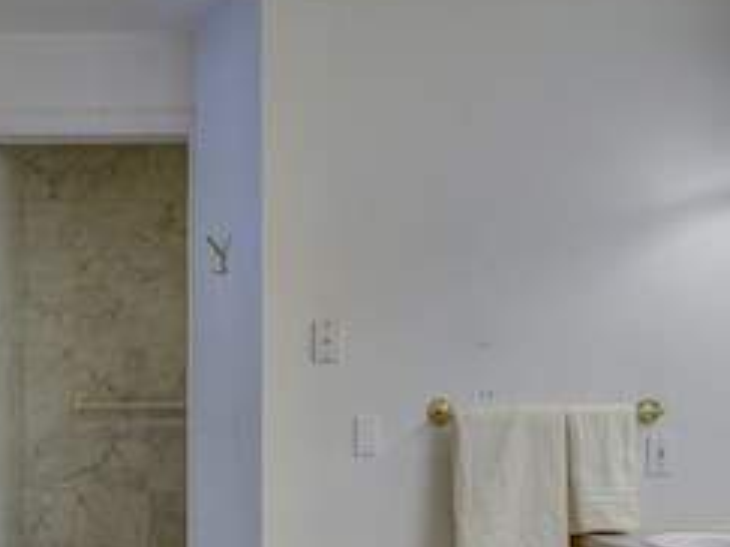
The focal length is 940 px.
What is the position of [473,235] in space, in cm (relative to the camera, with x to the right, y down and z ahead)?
(29, -10, 294)

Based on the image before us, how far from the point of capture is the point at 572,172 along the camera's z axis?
9.90 ft

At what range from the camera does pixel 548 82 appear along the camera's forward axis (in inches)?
120

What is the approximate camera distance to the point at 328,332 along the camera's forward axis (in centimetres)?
280

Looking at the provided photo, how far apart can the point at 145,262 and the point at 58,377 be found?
0.66m

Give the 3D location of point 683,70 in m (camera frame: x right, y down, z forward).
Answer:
(0.88, -0.56, 3.12)

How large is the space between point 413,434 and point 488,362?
0.99ft

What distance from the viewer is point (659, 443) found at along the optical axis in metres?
2.94

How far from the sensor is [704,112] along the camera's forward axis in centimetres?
312

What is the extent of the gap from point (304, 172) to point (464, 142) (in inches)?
18.7

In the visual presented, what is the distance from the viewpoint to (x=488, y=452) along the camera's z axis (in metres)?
2.77

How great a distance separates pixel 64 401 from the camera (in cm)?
414

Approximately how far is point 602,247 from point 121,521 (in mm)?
2432

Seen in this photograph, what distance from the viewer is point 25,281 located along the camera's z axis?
162 inches

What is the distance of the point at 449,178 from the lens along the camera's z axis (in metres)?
2.95

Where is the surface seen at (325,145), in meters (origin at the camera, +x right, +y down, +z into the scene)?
(-0.13, -0.36, 2.88)

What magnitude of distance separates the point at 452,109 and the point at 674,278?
81 centimetres

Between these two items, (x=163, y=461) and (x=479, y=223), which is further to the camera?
(x=163, y=461)

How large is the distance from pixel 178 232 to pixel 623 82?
6.65ft

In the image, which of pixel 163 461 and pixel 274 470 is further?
pixel 163 461
